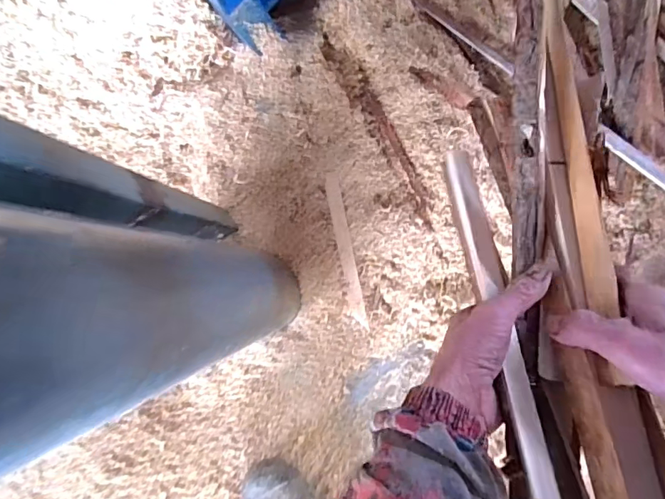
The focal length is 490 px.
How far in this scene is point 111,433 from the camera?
0.707 meters

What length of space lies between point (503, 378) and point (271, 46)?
1.507ft

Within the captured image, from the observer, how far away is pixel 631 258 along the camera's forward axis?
2.143 feet

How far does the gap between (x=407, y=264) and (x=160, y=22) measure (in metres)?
0.431

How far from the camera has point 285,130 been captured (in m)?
0.612

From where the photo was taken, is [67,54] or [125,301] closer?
[125,301]

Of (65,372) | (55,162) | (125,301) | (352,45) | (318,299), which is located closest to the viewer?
(65,372)

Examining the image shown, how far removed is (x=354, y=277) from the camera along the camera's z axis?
0.661 m

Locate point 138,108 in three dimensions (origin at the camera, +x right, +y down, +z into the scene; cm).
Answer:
(-25.7, -18.7, 65.8)

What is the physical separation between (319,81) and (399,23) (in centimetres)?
12.0

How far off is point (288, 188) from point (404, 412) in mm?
376

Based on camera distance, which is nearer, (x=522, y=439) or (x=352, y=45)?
(x=522, y=439)

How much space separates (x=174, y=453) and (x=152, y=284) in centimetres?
53.6

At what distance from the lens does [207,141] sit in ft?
2.096

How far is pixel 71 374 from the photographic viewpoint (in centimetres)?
19.0

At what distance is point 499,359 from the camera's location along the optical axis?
34.1cm

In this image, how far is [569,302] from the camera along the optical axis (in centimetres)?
36.5

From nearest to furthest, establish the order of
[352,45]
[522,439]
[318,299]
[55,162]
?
[55,162]
[522,439]
[352,45]
[318,299]

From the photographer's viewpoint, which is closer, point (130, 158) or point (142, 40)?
point (142, 40)

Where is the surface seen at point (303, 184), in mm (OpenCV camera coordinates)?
(-37, -82, 625)

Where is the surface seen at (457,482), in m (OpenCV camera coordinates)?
(0.073, 0.136, 0.284)

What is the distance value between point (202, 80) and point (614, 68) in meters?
0.531

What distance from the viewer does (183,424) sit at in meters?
0.703
